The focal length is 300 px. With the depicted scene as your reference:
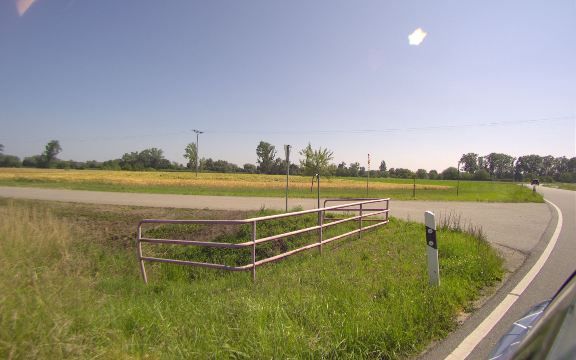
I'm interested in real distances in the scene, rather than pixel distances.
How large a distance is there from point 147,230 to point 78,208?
556 cm

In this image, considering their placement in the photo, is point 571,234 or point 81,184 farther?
point 81,184

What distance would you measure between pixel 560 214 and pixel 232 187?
28049 millimetres

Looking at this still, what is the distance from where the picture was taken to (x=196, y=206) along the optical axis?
14763mm

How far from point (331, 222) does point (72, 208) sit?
524 inches

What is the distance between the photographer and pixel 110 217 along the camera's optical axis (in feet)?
45.1

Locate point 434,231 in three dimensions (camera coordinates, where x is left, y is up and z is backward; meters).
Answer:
(-4.23, -1.48, -8.39)

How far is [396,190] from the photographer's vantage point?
38.8 meters

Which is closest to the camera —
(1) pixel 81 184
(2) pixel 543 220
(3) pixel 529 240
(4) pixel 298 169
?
(3) pixel 529 240

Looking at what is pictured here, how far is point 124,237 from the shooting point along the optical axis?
1227 cm

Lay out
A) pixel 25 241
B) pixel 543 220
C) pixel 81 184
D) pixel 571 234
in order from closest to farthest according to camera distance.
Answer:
1. pixel 25 241
2. pixel 571 234
3. pixel 543 220
4. pixel 81 184

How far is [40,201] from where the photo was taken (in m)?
16.3

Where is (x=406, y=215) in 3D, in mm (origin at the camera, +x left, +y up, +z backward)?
(-4772, -1483, -11664)

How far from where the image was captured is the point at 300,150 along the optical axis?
25.8 m

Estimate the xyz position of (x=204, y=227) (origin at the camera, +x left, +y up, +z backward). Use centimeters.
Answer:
(323, -198, -1203)

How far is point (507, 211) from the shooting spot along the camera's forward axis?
13640mm

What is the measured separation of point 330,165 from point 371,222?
17084 millimetres

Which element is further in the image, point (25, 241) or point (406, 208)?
point (406, 208)

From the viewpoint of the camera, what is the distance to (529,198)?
66.9ft

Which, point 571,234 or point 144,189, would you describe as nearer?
point 571,234

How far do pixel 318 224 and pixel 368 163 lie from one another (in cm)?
991

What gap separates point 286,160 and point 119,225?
25.9ft

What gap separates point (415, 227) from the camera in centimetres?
885
